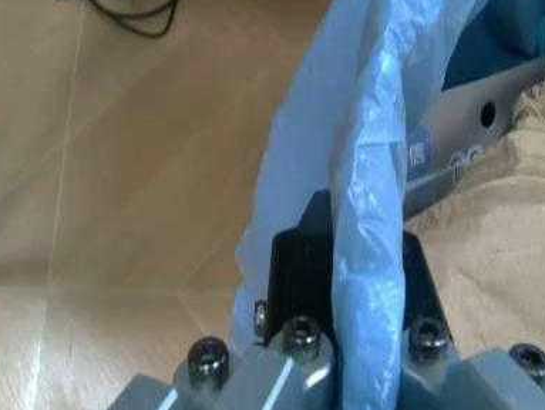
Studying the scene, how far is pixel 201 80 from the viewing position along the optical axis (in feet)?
2.96

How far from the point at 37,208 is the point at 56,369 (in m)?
0.20

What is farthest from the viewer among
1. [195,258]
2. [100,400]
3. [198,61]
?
[198,61]

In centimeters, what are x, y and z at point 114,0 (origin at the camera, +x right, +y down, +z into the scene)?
(-30.4, -29.7, 91.9)

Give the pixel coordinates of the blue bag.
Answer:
(396,117)

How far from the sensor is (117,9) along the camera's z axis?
3.002 ft

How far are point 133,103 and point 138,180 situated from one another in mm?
116

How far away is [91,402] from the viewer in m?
0.71

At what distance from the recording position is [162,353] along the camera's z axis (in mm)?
748

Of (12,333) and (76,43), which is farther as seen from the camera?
(76,43)

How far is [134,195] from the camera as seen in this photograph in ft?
2.68

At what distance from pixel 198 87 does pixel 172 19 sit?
0.409 feet

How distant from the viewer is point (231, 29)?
949 mm

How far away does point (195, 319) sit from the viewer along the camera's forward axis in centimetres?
77.1

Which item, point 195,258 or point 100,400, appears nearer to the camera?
point 100,400

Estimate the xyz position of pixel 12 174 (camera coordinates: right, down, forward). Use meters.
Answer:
(-0.431, -0.038, 0.790)

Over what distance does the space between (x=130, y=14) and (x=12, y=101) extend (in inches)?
9.61

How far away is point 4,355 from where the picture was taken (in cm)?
71.0
